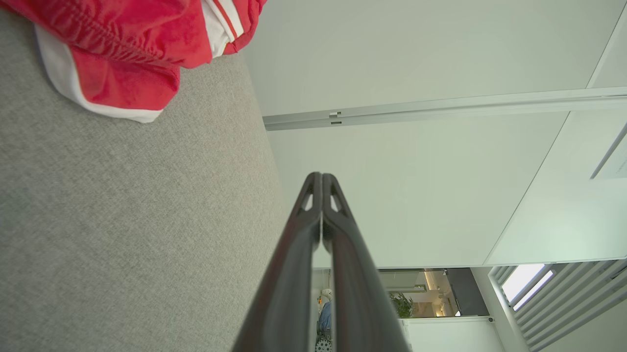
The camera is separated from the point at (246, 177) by 28.4 cm.
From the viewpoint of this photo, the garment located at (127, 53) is 11.1 cm away.
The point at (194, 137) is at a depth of 19.1 cm.
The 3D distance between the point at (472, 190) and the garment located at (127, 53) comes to 106.7 cm.
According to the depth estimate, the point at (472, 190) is 90.4 cm from the camera.
